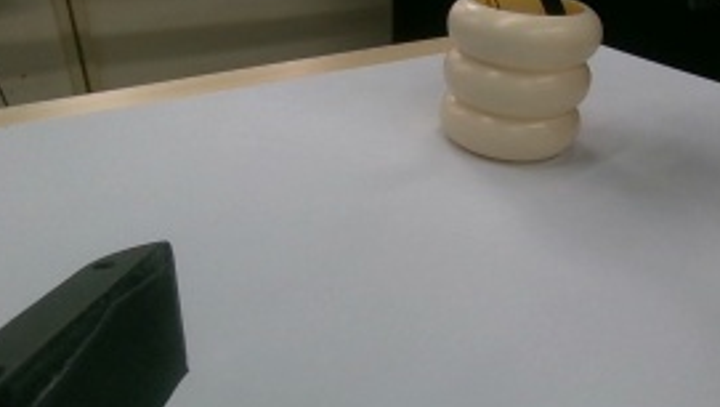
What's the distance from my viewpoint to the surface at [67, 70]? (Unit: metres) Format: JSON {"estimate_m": 1.446}
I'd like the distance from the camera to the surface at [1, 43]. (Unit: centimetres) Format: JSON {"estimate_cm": 133.3}
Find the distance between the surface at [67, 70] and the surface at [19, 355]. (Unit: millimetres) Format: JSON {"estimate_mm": 1574}
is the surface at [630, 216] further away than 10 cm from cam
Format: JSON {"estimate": true}
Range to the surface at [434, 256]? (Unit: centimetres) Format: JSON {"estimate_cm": 29.7}
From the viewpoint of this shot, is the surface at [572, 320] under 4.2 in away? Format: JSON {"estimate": false}
